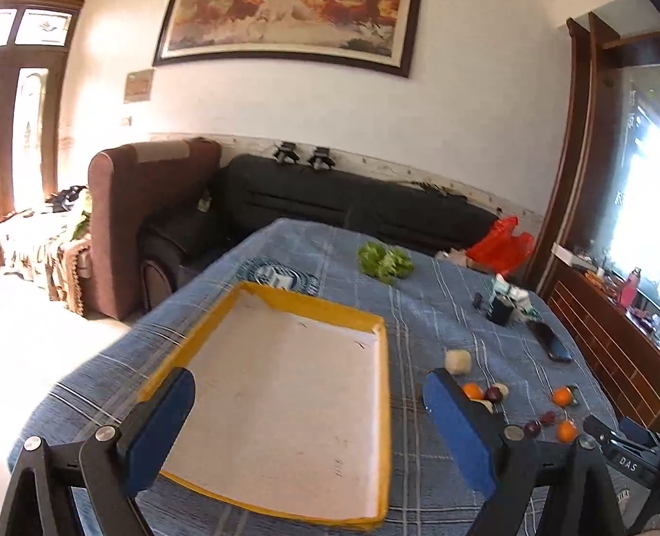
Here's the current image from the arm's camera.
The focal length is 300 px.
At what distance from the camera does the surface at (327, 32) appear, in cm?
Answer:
146.7 cm
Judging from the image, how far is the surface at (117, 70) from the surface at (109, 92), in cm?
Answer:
20.9 cm
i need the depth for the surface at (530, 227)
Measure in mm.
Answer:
1749 mm
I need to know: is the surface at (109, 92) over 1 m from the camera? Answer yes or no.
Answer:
yes
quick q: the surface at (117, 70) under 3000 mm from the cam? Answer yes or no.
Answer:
yes
